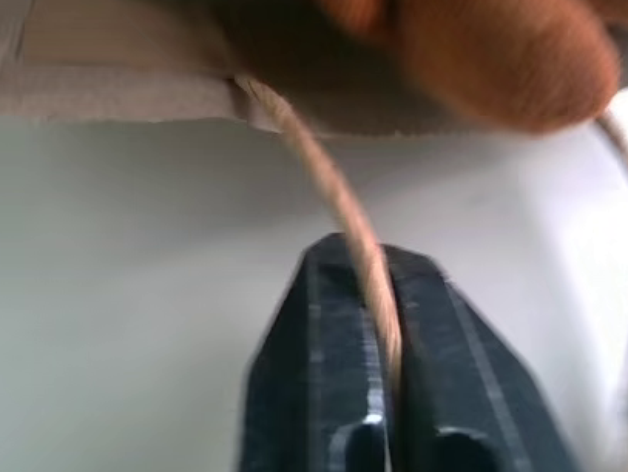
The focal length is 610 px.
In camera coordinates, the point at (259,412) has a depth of 6.3 centimetres.
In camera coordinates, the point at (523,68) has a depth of 10.7 centimetres.
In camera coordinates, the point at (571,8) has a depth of 10.7 centimetres.
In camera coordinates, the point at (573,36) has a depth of 10.5 centimetres.
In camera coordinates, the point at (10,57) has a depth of 10.4 centimetres.
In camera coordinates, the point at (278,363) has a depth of 6.7 centimetres.
